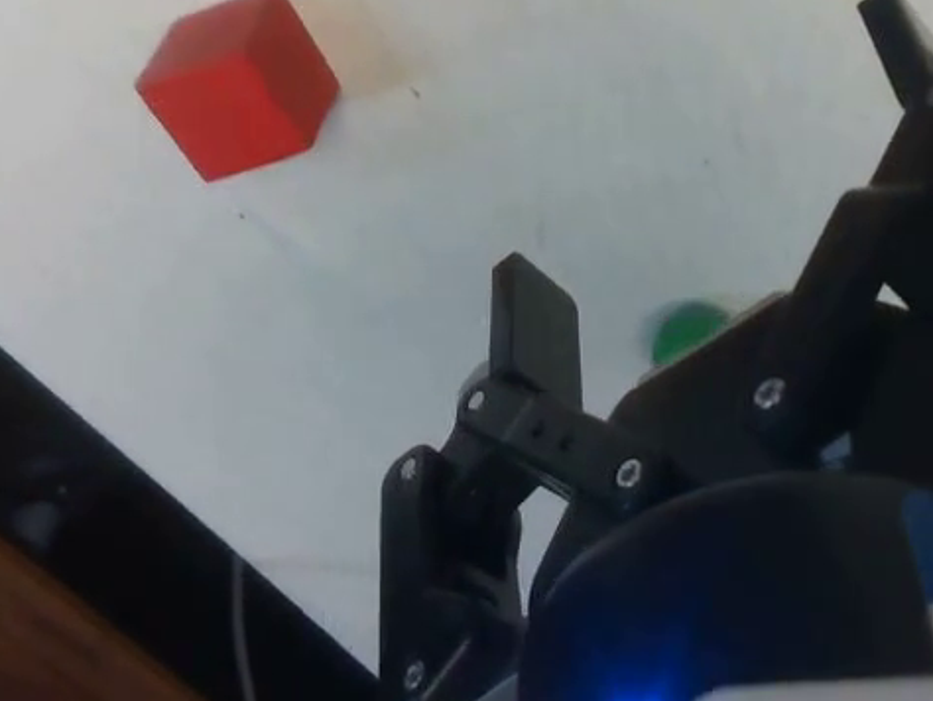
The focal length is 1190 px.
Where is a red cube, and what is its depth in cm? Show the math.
Position in the image: (237, 81)
Edge pixels: (168, 130), (313, 42)
Size in pixels = √((313 − 168)² + (130 − 42)²) = 170 px
Physical size ≈ 6.6 cm
Depth = focal length × physical size / size in pixels = 1190 × 6.6 / 170 = 46.2 cm
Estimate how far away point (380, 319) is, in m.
0.589
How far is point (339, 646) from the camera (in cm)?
81.4
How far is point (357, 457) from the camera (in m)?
0.667
